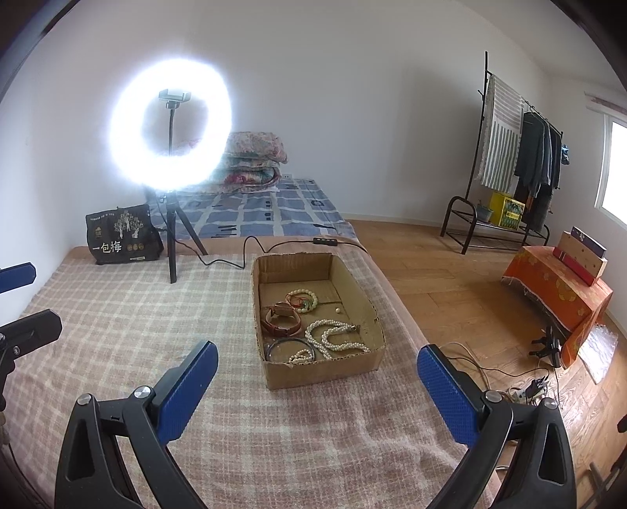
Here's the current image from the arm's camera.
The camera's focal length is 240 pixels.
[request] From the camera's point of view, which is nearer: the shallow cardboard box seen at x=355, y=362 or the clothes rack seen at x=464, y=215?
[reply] the shallow cardboard box
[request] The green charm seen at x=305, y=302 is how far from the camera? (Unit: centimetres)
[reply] 44.4 centimetres
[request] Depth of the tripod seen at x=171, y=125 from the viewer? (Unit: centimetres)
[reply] 35.2 centimetres
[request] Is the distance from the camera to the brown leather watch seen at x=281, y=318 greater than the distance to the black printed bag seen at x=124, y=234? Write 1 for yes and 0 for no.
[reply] 0
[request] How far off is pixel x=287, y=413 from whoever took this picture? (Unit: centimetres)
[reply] 26.7 centimetres
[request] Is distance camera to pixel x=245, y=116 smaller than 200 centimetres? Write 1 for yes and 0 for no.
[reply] 1
